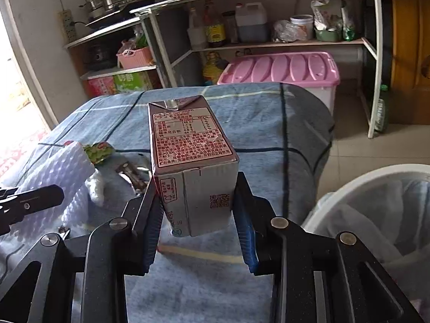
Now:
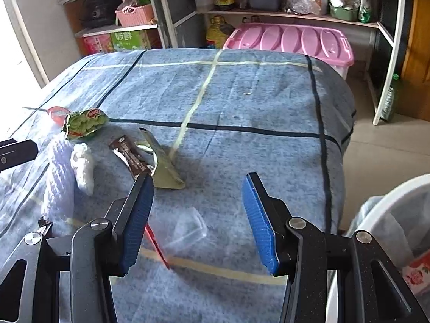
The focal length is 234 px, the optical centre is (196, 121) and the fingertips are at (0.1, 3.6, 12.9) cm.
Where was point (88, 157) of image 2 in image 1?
[99, 178]
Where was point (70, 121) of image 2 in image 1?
[83, 152]
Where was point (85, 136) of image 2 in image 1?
[96, 164]
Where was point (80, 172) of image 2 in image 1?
[92, 189]
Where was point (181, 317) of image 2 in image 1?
[167, 289]
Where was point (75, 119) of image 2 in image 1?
[87, 150]
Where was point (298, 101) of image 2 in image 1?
[267, 123]
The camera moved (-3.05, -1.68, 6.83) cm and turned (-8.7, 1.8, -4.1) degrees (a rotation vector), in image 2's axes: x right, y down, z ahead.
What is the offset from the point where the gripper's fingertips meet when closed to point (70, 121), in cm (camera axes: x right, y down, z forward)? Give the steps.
Match in image 1: (83, 152)
Lens distortion: too large to triangulate
Depth by eye ≈ 28.8 cm
Right of the camera ≈ -17.3 cm
Down from the camera ≈ 0.0 cm
From the fingertips = (right, down, depth) - fingertips = (-17.3, 0.0, 28.8) - (0.1, 3.6, 12.9) = (-17.4, -3.6, 15.9) cm
Between the fingers? no
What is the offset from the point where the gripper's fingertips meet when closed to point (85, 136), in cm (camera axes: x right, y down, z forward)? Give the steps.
Match in image 1: (96, 164)
Lens distortion: too large to triangulate
Depth by eye ≈ 30.2 cm
Right of the camera ≈ -15.5 cm
Down from the camera ≈ 2.1 cm
From the fingertips = (right, down, depth) - fingertips = (-15.5, 2.1, 30.2) - (0.1, 3.6, 12.9) = (-15.6, -1.5, 17.3) cm
Between the fingers? no
